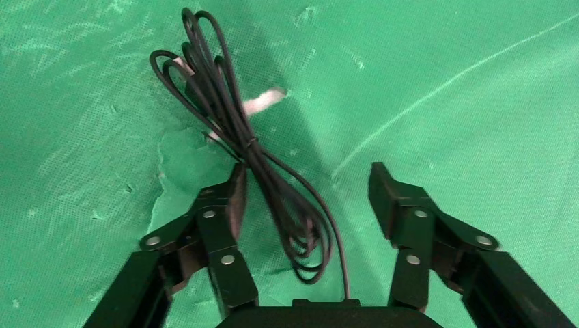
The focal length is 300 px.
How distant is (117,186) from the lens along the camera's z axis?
5.93 inches

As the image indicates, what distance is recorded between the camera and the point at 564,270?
20.3 centimetres

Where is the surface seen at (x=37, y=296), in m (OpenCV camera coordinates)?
(-0.129, 0.065, 0.150)

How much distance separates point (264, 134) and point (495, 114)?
0.472 ft

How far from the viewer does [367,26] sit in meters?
0.17

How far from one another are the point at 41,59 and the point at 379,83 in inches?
6.75

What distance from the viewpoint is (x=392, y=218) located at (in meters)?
0.12

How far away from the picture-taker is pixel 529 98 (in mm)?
186

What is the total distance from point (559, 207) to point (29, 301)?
0.32 metres

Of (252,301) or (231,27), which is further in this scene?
(231,27)

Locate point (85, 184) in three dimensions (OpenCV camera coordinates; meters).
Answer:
(-0.104, 0.008, 0.148)

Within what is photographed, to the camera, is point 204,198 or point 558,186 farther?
point 558,186

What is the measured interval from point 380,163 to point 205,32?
0.367 ft

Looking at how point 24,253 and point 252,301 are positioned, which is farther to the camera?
point 24,253

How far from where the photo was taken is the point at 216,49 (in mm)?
153

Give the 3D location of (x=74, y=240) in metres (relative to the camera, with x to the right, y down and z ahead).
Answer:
(-0.110, 0.037, 0.149)

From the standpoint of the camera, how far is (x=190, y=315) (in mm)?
162

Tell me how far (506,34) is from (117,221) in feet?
0.81

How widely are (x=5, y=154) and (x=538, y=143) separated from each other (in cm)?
30.1

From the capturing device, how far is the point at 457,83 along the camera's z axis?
17.7cm

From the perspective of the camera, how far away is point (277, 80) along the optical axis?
0.520ft

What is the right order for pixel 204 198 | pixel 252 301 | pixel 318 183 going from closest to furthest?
pixel 252 301
pixel 204 198
pixel 318 183

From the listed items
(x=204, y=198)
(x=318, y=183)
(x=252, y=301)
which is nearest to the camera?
(x=252, y=301)
